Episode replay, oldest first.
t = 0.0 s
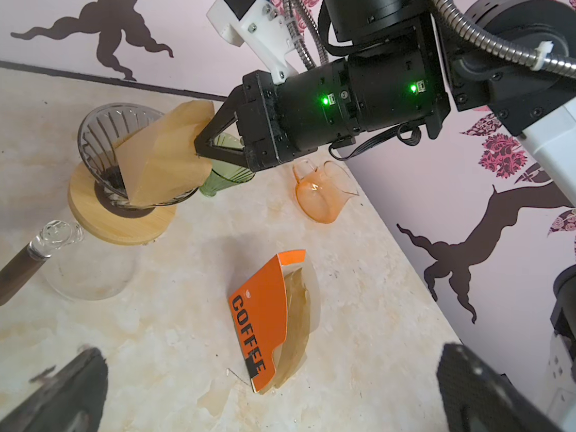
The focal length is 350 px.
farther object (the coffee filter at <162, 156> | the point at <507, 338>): point at <507, 338>
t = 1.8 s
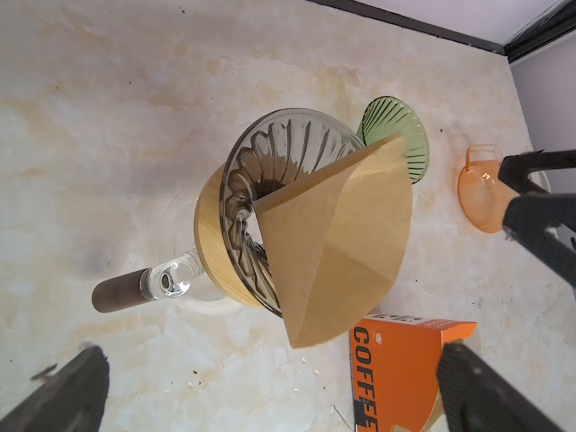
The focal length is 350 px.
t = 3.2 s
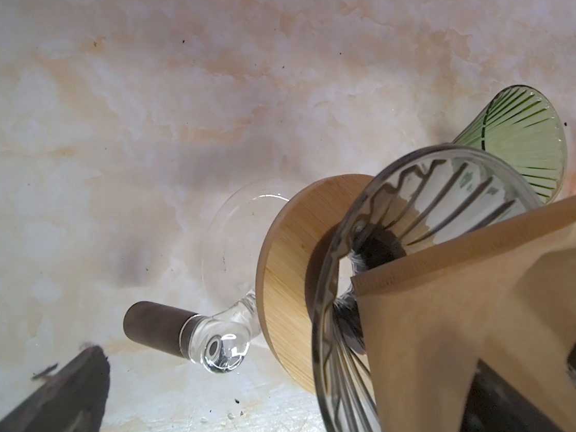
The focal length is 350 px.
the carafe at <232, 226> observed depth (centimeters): 27
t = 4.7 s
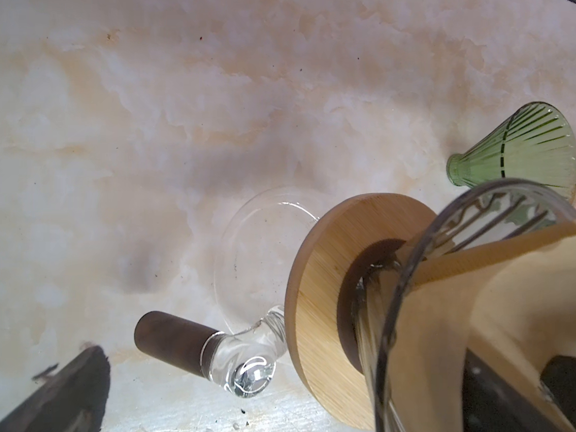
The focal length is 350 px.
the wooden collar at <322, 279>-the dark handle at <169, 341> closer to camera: wooden collar
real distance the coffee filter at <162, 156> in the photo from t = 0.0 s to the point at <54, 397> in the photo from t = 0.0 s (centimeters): 25
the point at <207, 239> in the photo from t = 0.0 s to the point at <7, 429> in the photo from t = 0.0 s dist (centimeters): 45
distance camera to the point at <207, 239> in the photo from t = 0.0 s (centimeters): 51
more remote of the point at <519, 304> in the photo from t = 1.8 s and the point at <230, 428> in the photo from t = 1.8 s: point at <519, 304> in the photo from t = 1.8 s
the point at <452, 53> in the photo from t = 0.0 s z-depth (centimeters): 20
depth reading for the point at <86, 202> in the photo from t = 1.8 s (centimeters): 29
